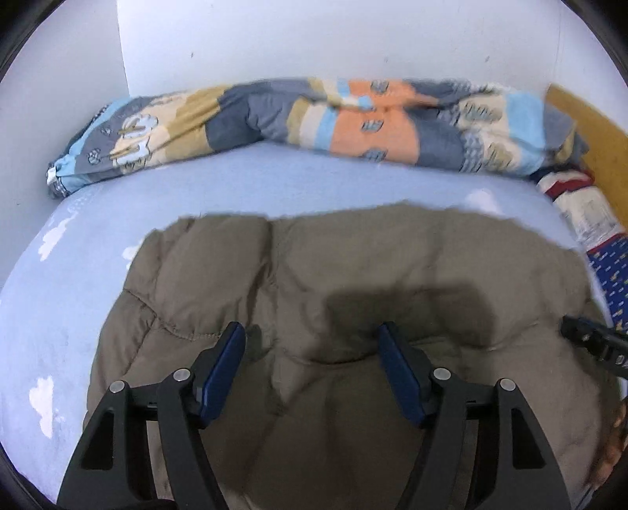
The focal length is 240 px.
Query: quick check: the brown quilted jacket at (353, 283) or the patchwork duvet at (314, 118) closer to cam? Format: JSON
Result: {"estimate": "brown quilted jacket"}
Query: Check if the point at (294, 197) is closer to camera than the point at (231, 346). Format: JSON
Result: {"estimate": false}
Query: I'm trying to figure out if the point at (336, 82) or the point at (426, 252) is closer to the camera. Which? Format: JSON
Result: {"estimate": "point at (426, 252)"}
Query: What is the distance between the camera and the point at (300, 348)? I need it in centimeters. Format: JSON
Result: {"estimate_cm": 11.3}
Query: What depth would a depth sensor at the camera report for the point at (263, 305)? I need it in centimeters. Format: JSON
Result: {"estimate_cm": 12.7}
Query: How far away does the point at (219, 308) sit from the point where this was shot? I need it in centimeters. Format: JSON
Result: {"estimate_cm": 12.0}
